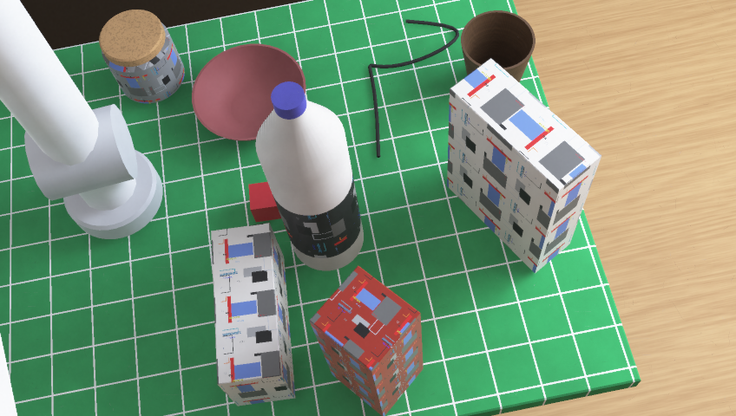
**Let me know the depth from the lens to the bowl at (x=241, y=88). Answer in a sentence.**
The depth is 44.3 inches.

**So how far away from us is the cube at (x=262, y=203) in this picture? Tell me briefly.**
Somewhere near 39.8 inches.

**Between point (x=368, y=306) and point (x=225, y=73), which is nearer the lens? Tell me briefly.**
Point (x=368, y=306), by the look of it.

